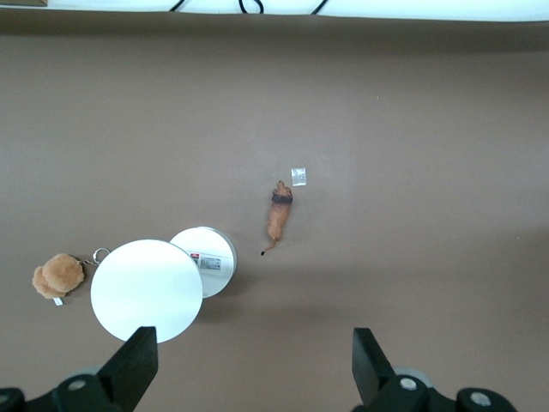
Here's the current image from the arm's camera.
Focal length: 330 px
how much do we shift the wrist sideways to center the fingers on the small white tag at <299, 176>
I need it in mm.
Right by 49 millimeters.
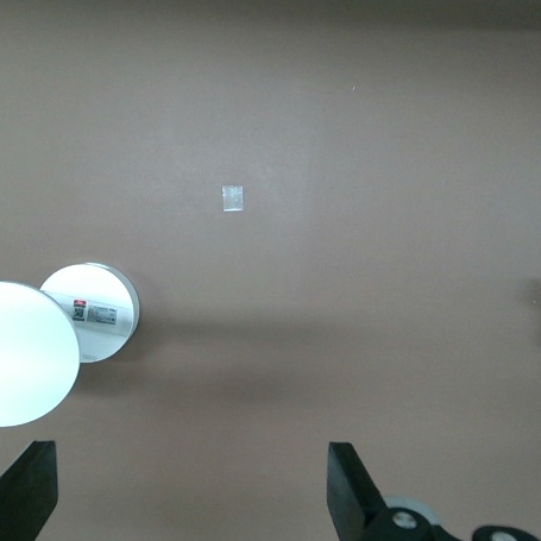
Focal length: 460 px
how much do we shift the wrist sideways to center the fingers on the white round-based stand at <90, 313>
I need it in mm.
Left by 146 millimeters.
